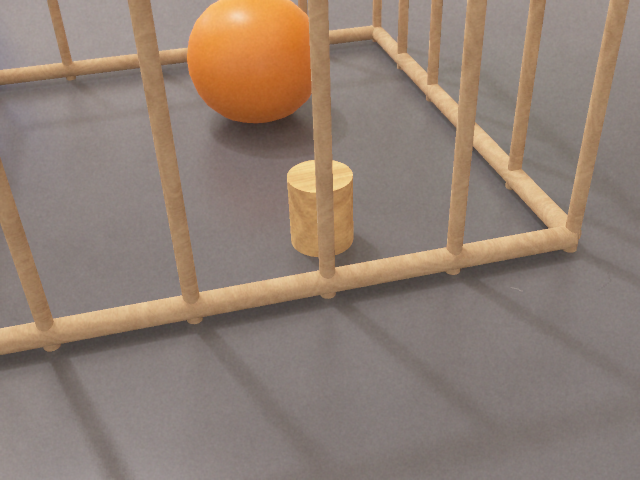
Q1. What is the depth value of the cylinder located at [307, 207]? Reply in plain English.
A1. 0.285 m.

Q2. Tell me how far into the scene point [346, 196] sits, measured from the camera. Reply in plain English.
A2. Estimated at 0.287 m.

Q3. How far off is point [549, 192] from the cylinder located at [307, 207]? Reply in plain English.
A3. approx 0.121 m

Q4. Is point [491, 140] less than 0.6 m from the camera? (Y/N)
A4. Y

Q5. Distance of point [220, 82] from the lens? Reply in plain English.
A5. Approximately 0.365 m.

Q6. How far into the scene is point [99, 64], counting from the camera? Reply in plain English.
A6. About 0.459 m.

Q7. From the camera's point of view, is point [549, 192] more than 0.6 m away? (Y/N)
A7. N

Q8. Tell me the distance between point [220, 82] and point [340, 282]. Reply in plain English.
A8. Estimated: 0.145 m.

